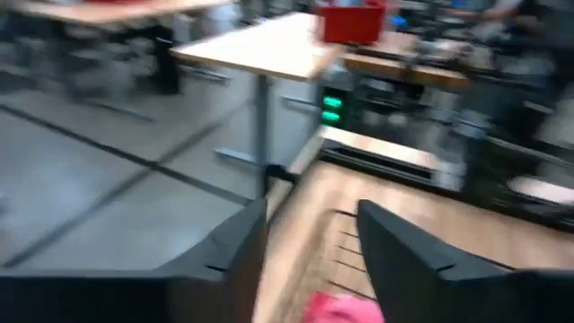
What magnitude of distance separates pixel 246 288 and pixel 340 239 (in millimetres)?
487

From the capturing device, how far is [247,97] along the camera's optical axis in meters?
3.262

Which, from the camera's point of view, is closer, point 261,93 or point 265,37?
point 261,93

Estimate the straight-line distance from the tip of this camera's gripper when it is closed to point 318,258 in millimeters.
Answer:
417

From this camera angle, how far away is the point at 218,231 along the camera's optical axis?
0.251 ft

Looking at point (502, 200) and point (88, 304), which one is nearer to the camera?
point (88, 304)

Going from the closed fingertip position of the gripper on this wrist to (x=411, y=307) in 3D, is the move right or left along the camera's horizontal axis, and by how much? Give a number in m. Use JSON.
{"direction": "right", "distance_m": 0.019}

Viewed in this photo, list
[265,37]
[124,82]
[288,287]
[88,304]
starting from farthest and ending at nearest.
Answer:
[124,82]
[265,37]
[288,287]
[88,304]

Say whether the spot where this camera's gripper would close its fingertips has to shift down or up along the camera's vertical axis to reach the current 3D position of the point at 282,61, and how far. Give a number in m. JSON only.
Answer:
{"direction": "up", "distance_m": 0.553}

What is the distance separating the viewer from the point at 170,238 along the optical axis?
1613mm

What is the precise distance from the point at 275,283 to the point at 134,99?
3181 mm

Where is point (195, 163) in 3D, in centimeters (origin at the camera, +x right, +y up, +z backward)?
(-70.3, 0.3, -219.6)

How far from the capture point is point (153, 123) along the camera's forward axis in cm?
266.6

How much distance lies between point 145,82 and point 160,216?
91.25 inches

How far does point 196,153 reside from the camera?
7.539 ft

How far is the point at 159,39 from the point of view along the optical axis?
305.0 centimetres

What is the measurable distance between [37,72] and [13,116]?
71.8cm

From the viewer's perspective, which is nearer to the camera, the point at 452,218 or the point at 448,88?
the point at 452,218

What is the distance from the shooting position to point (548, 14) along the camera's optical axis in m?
0.492

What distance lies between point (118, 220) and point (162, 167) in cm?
53.7

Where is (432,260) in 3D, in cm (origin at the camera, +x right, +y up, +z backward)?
(3.1, -2.1, -6.3)

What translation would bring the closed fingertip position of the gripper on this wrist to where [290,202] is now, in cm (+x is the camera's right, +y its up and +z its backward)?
(-0.8, -6.1, -49.8)

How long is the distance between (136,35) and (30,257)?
253.5 centimetres

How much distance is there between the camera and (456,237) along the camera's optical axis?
1.828 ft

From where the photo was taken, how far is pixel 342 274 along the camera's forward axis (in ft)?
1.560

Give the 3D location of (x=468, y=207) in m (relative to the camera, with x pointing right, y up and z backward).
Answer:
(0.391, -0.095, -0.626)

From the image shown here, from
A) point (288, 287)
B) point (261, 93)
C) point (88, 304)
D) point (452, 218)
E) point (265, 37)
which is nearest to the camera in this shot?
point (88, 304)
